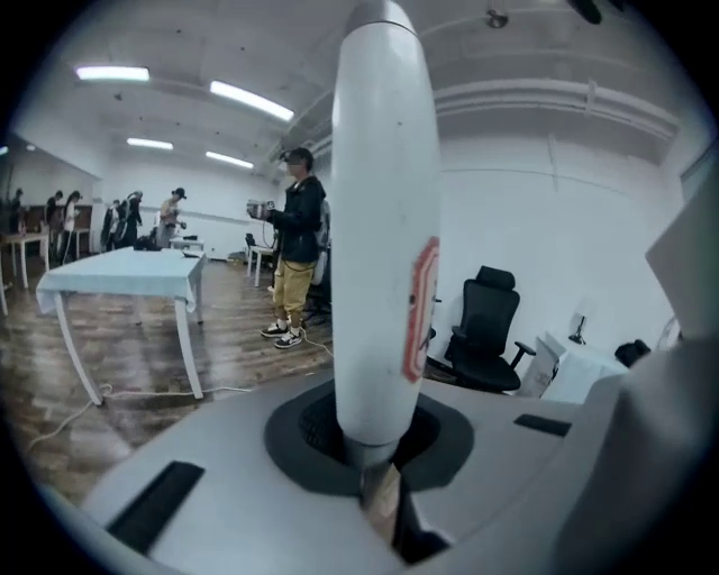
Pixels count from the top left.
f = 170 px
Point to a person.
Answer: [296, 253]
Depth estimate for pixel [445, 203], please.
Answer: 1.64 m
